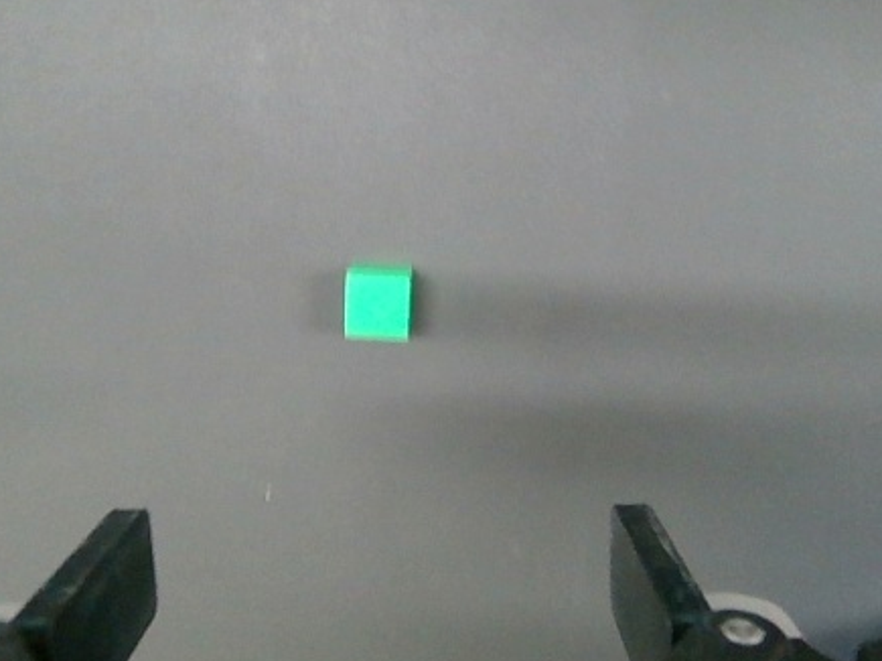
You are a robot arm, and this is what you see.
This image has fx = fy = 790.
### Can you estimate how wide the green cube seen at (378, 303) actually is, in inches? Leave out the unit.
1.6

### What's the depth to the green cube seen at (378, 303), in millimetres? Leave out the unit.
444

